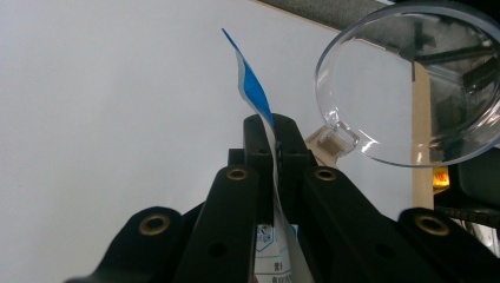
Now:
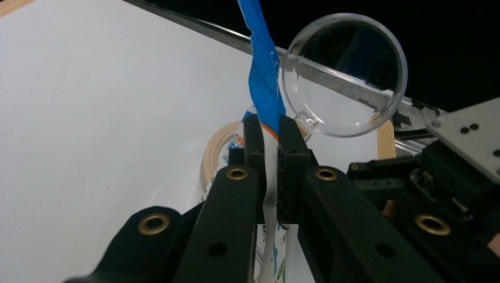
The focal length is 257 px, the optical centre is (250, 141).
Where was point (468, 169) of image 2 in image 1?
out of view
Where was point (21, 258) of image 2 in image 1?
out of view
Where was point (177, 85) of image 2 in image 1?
[171, 60]
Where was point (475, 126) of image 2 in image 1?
out of view
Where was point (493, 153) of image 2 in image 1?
out of view
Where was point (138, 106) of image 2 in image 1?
[129, 97]
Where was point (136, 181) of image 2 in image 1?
[143, 194]
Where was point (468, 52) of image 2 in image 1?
out of view
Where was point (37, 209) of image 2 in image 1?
[42, 242]
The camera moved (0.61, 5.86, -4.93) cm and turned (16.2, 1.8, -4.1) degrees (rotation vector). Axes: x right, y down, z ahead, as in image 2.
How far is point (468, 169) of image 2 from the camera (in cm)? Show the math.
In image 1: out of view, so can't triangulate
Depth: about 15.9 cm
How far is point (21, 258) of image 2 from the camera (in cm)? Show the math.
In image 1: out of view, so can't triangulate
Depth: about 18.9 cm
